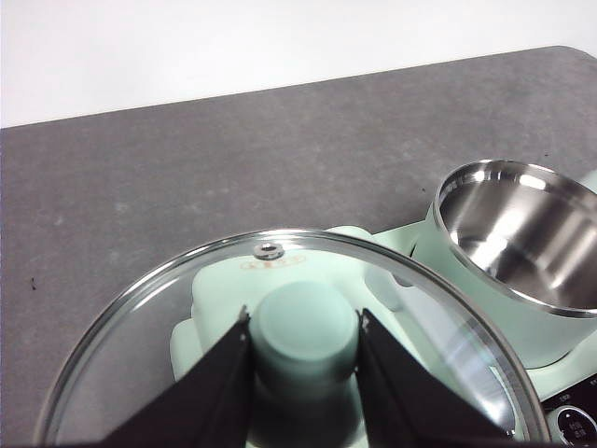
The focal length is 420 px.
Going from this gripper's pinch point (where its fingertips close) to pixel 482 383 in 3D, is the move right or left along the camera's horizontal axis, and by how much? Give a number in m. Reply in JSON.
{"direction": "right", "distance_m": 0.066}

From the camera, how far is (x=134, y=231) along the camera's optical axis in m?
0.47

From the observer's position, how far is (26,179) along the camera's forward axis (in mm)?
507

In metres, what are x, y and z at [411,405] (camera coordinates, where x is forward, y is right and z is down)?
(0.075, 0.019, 0.032)

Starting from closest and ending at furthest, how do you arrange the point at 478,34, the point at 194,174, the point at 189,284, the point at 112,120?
the point at 189,284
the point at 194,174
the point at 112,120
the point at 478,34

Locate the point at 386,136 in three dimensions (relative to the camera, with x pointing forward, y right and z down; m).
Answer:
(0.631, 0.121, -0.131)

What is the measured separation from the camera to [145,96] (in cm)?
61.9

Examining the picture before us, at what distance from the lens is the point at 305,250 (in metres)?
0.19

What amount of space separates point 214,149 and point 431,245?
0.35 meters

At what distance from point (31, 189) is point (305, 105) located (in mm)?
393

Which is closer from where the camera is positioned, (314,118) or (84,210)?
(84,210)

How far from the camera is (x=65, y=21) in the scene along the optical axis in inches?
20.05

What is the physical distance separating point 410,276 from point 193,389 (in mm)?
123

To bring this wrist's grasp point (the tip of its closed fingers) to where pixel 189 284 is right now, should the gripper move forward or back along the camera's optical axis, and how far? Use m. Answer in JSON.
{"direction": "forward", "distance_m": 0.044}

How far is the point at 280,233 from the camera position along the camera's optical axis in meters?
0.20

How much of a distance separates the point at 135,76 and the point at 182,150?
5.14 inches

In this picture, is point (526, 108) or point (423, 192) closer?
point (423, 192)

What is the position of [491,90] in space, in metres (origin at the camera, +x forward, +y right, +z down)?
(0.752, 0.327, -0.238)

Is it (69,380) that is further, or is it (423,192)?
(423,192)

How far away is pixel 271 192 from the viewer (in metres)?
0.53

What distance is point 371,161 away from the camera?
1.929 feet

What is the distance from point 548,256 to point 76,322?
17.30 inches

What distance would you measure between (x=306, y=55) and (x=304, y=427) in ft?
2.14

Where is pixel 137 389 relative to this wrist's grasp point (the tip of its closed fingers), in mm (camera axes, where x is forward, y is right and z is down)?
(20, -60, 32)

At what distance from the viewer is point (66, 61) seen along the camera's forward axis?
0.54 m

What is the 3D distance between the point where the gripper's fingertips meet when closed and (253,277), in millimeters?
52

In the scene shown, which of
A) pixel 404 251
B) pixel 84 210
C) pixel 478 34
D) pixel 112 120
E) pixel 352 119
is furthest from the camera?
pixel 478 34
